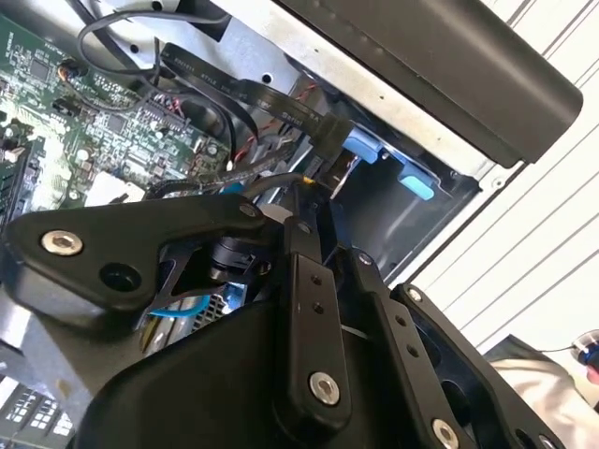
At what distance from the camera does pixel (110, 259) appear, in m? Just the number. 0.071
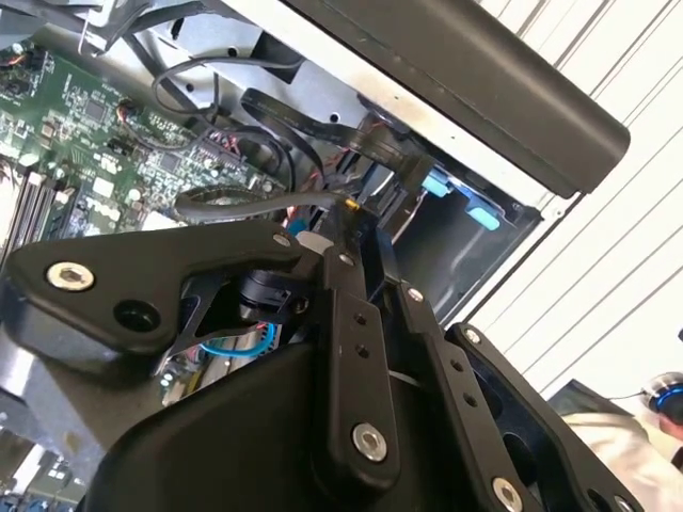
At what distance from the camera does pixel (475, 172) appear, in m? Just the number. 0.176
